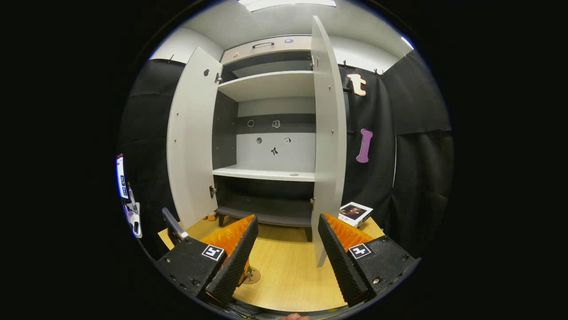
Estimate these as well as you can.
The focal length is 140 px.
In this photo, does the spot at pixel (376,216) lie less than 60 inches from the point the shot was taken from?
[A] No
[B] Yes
B
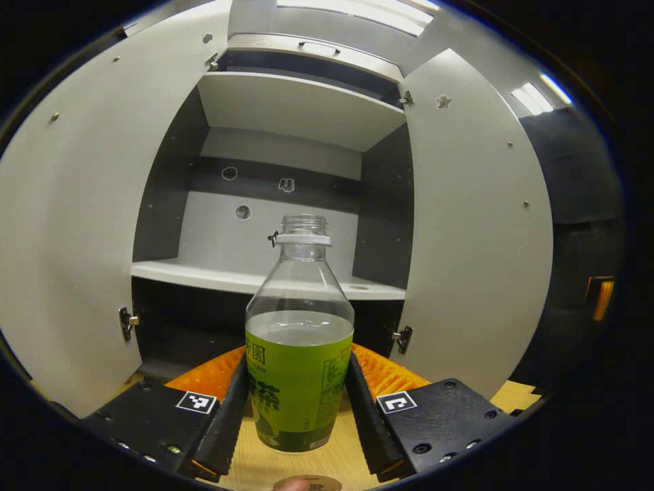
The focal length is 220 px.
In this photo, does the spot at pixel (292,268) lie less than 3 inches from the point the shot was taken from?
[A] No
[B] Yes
A
